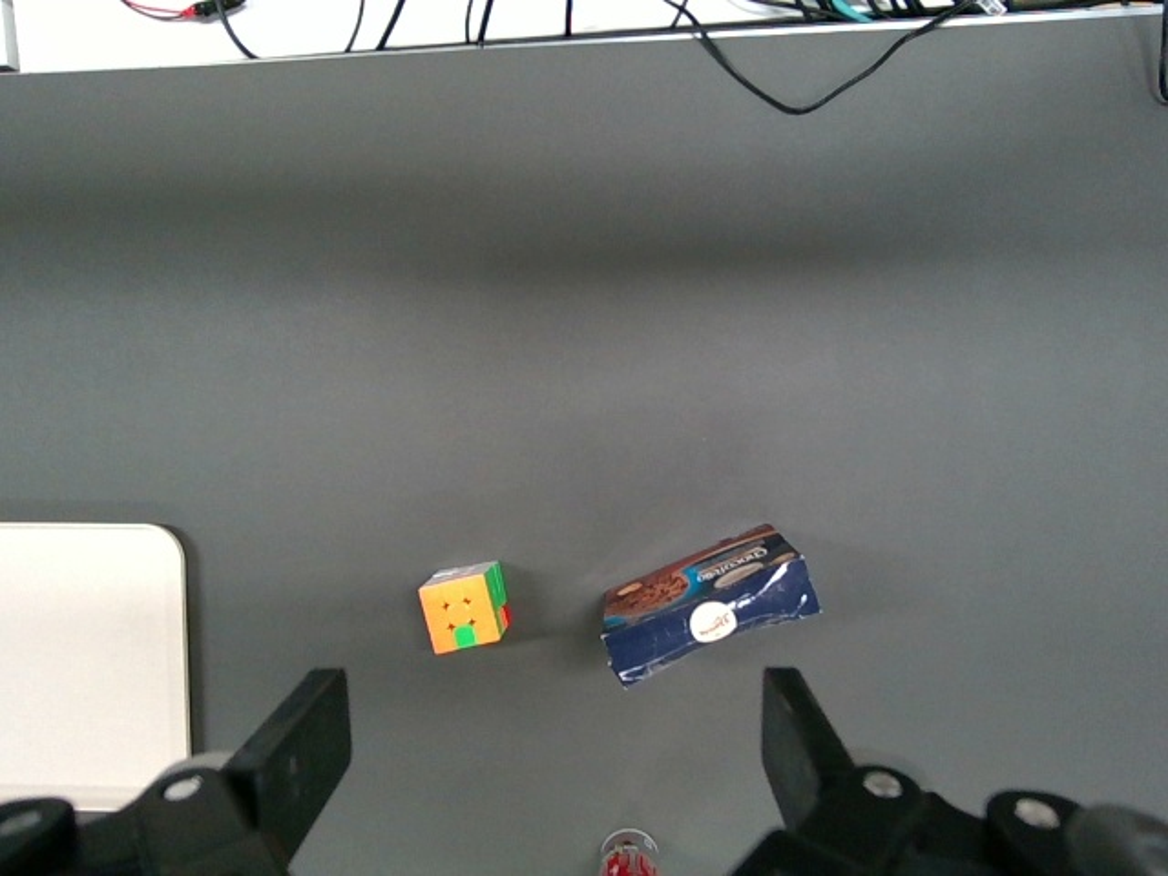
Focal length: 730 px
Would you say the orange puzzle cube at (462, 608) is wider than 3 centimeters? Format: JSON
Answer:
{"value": true}
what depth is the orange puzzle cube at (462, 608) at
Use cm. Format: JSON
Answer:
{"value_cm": 56.1}
